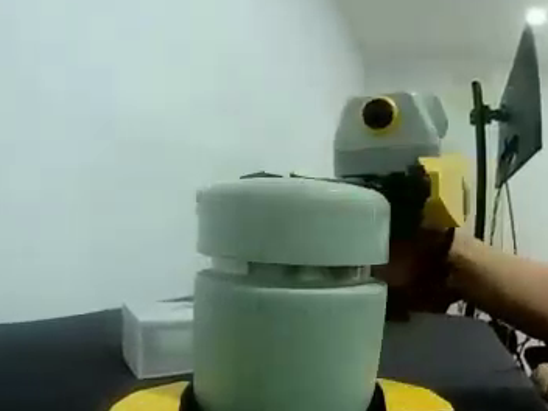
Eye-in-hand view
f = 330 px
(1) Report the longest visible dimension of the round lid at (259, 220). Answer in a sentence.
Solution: The real-world length of the round lid at (259, 220) comes to approximately 5.1 cm.
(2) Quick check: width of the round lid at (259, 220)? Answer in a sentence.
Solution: The round lid at (259, 220) measures 2.0 cm across.
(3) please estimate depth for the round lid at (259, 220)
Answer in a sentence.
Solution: The round lid at (259, 220) sits 7.6 cm from the camera.
